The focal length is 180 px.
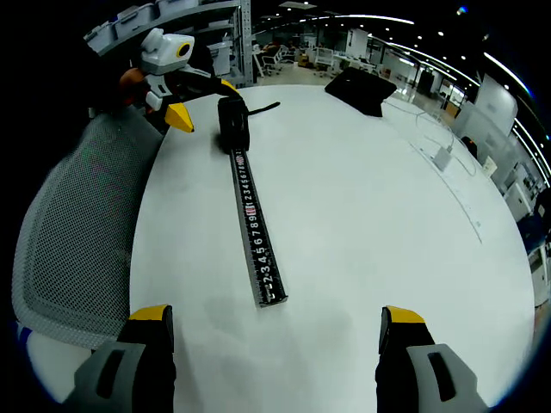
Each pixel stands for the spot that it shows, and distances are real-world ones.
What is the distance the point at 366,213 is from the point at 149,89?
1.076ft

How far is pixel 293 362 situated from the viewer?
12.6cm

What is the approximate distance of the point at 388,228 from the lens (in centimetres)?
20.6

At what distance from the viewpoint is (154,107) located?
15.5 centimetres

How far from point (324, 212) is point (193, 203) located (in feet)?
0.551

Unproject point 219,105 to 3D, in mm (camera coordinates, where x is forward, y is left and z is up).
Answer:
(236, 88, 177)

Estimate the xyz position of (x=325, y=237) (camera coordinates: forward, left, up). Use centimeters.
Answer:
(19.8, -5.4, -2.1)

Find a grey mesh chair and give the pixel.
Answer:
(78,224)

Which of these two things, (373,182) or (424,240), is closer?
(424,240)

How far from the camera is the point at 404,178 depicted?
0.262 m

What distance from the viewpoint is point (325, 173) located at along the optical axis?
0.255 metres

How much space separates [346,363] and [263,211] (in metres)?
0.191

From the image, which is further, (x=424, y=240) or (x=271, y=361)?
(x=424, y=240)

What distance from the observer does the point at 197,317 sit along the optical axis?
14.7 cm

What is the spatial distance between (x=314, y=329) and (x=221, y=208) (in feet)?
0.562

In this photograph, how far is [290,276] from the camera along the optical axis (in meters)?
0.173

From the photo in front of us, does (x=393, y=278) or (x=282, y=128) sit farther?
(x=282, y=128)

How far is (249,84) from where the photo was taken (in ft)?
2.944
